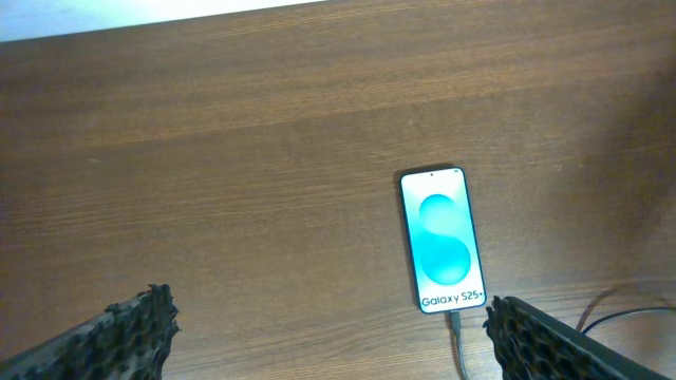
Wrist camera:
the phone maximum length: 15.8 cm
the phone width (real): 7.6 cm
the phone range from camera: 39.5 cm
